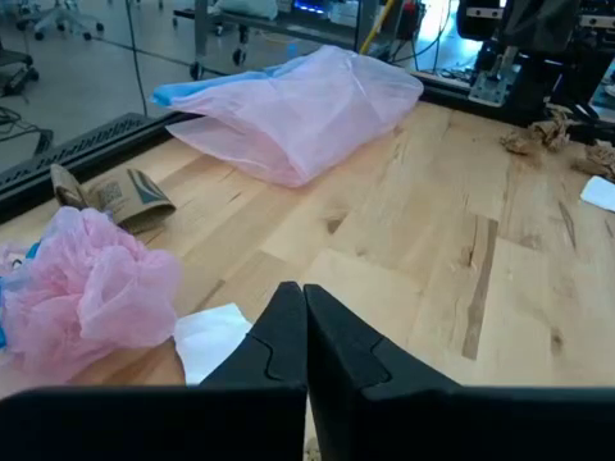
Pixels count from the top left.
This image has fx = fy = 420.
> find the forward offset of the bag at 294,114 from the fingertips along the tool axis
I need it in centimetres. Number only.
37.7
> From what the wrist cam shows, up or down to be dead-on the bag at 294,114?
up
